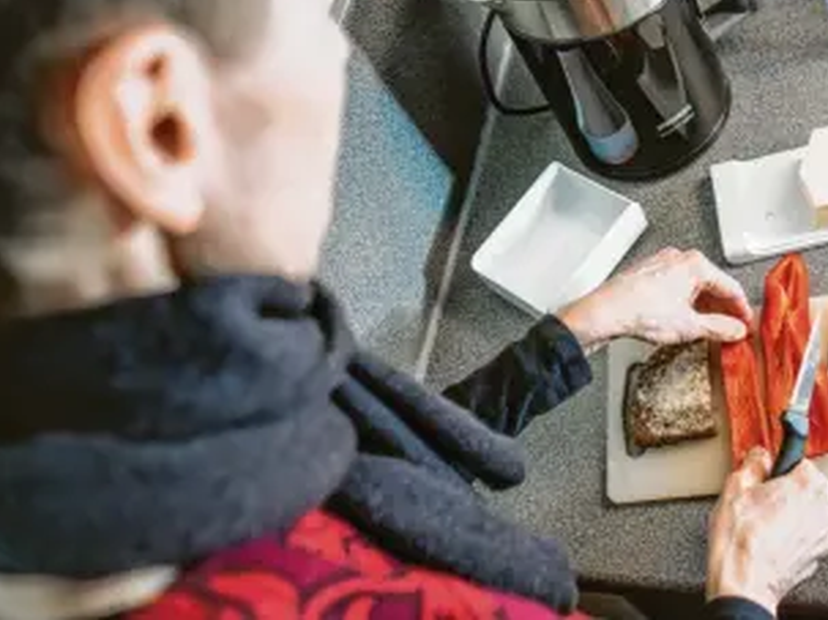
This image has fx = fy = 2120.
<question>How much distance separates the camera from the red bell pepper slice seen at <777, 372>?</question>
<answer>The camera is 157.2 cm from the red bell pepper slice seen at <777, 372>.</answer>
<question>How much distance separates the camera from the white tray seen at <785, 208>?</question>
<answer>The camera is 168.6 cm from the white tray seen at <785, 208>.</answer>
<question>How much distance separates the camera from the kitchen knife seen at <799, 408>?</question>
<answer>The camera is 152.8 cm from the kitchen knife seen at <799, 408>.</answer>
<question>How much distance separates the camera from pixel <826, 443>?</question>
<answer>The camera is 152.9 cm from pixel <826, 443>.</answer>
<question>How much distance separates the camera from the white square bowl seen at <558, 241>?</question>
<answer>The camera is 174.5 cm from the white square bowl seen at <558, 241>.</answer>
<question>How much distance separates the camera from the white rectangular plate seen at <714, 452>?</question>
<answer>The camera is 157.2 cm from the white rectangular plate seen at <714, 452>.</answer>
